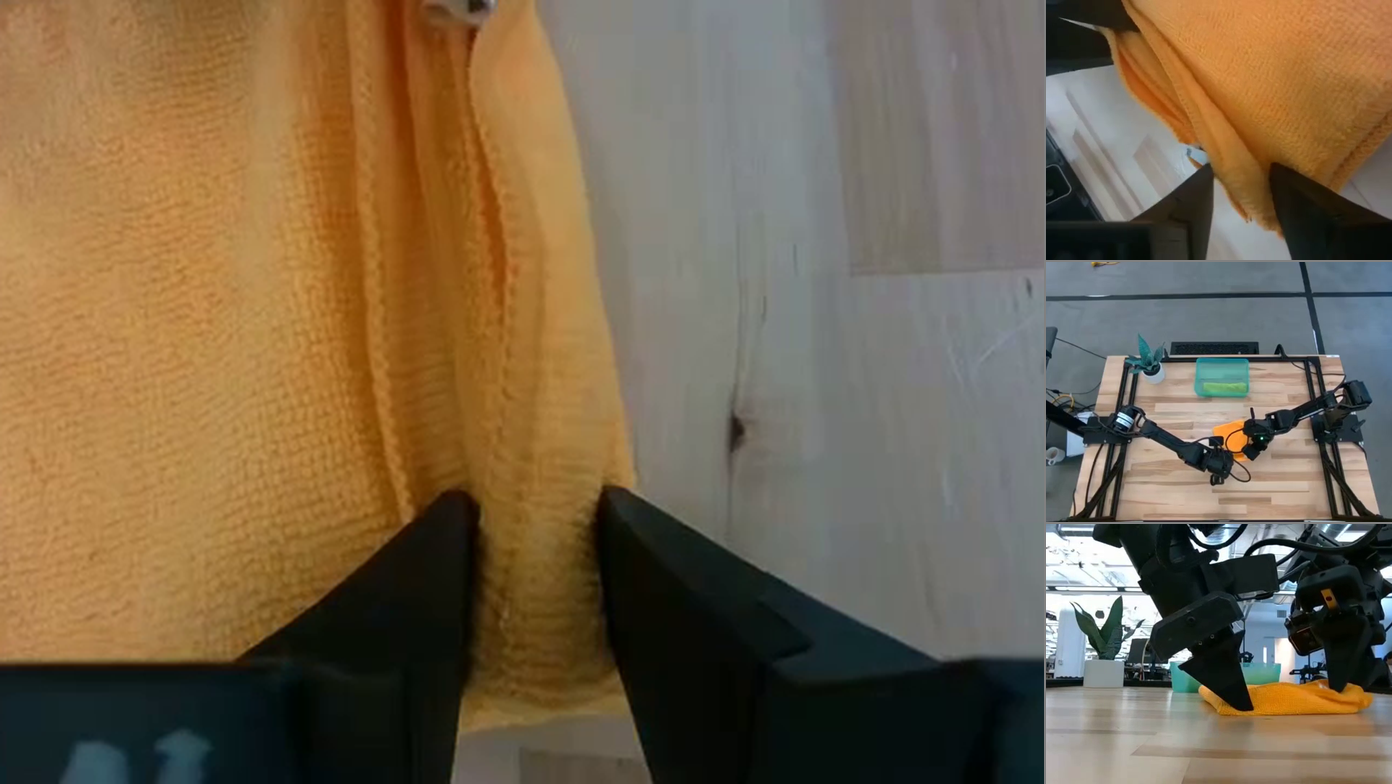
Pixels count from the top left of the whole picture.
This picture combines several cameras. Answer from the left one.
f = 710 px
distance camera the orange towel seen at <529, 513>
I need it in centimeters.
Roughly 9.7 centimeters.

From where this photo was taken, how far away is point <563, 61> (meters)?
Looks like 0.114 meters.

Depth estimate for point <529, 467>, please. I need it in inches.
The depth is 3.9 inches.

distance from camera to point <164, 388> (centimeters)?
Roughly 11.3 centimeters from the viewpoint.

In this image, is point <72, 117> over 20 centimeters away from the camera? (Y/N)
N

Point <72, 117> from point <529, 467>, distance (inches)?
Estimated: 4.1 inches.

